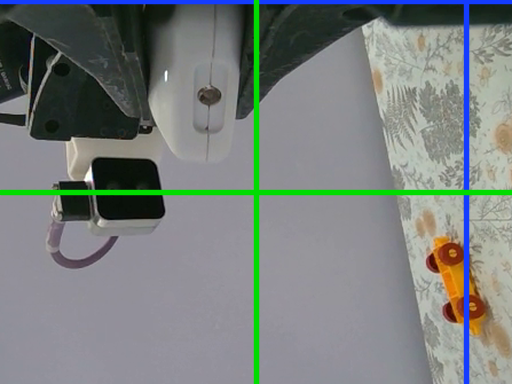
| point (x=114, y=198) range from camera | 27.2 centimeters. |
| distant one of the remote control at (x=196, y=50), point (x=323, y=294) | Point (x=323, y=294). |
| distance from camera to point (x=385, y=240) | 87.9 centimeters. |
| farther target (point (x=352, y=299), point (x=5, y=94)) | Point (x=352, y=299). |
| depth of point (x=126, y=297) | 84.2 centimeters. |
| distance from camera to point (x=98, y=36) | 8.1 centimeters. |
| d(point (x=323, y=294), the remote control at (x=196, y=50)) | 81.1 centimeters. |
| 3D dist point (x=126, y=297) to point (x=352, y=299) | 38.6 centimeters. |
